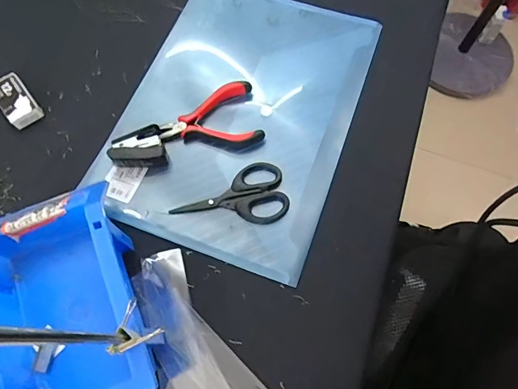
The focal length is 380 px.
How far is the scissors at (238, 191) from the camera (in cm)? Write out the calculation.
Opposite edges: (172, 214), (264, 162)
Actual size across the line of sight ≈ 10.5 cm
Apparent size = √((264 - 172)² + (214 - 162)²) = 106 px
Depth = focal length × actual size / apparent size = 380 × 10.5 / 106 = 37.6 cm
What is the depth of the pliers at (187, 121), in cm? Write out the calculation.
Opposite edges: (111, 147), (264, 132)
Actual size across the line of sight ≈ 16.1 cm
Apparent size = √((264 - 111)² + (147 - 132)²) = 154 px
Depth = focal length × actual size / apparent size = 380 × 16.1 / 154 = 39.7 cm
